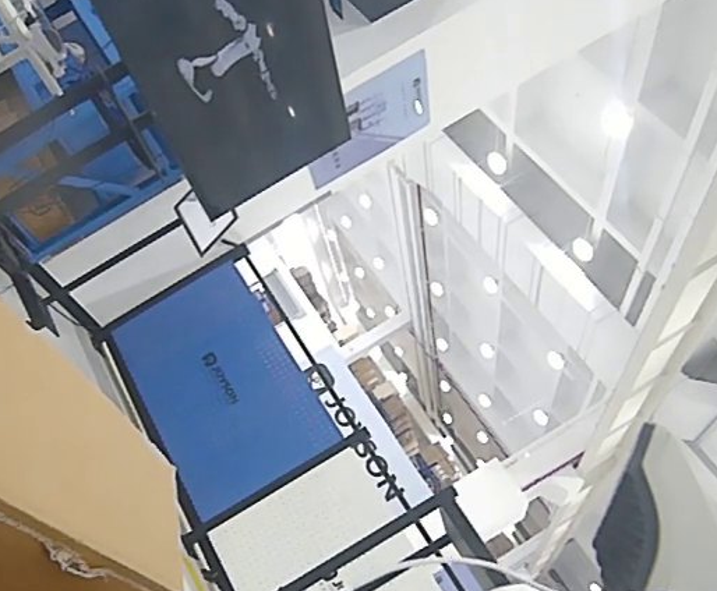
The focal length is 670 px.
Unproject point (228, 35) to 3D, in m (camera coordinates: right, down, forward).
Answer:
(-0.518, -1.020, 2.772)

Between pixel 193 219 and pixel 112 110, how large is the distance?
82.5cm

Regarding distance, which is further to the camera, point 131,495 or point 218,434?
point 218,434

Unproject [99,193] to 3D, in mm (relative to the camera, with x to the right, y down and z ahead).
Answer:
(-1338, -532, 3475)

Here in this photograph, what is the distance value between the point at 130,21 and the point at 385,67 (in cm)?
169.7

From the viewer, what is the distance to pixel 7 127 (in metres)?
2.614

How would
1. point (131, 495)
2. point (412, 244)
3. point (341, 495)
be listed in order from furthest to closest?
point (412, 244), point (341, 495), point (131, 495)

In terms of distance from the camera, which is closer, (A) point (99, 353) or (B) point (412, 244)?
(A) point (99, 353)

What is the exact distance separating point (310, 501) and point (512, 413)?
4.108 metres

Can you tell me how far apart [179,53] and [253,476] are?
86.00 inches

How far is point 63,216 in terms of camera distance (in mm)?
3452

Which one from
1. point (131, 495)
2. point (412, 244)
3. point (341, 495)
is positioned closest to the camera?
point (131, 495)

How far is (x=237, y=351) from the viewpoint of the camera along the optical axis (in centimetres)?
411.3

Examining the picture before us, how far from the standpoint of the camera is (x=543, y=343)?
22.630 ft

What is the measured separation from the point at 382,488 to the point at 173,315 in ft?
5.959

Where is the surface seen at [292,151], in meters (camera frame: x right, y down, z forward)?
(-0.330, -0.704, 3.419)

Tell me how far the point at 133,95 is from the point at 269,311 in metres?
1.716

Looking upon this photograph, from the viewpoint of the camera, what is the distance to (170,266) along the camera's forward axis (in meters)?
4.354

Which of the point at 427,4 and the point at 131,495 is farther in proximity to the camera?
the point at 427,4

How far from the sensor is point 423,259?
696.0 centimetres

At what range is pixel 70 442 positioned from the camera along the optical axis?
0.402 metres

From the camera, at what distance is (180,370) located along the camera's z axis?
4.136m

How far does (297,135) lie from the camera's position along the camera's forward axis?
3.379 m
